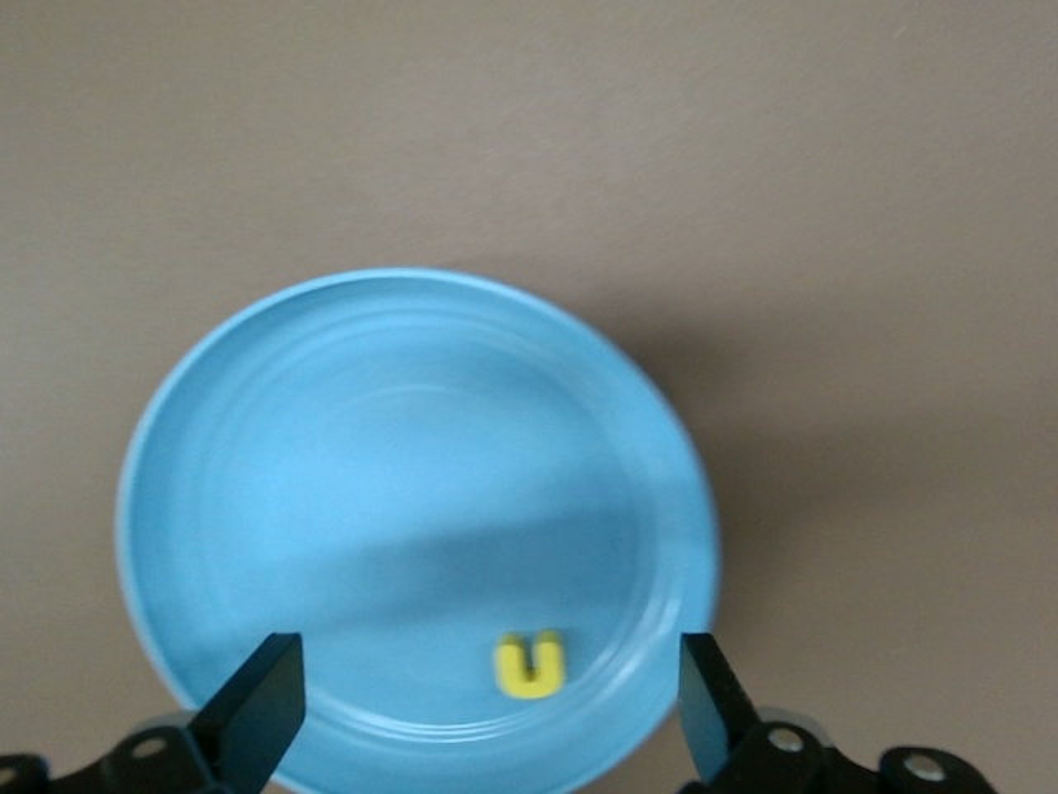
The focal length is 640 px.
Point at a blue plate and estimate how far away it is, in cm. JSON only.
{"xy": [331, 429], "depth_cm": 22.1}
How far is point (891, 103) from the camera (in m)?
0.197
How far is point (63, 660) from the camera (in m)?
0.251
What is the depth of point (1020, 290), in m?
0.208
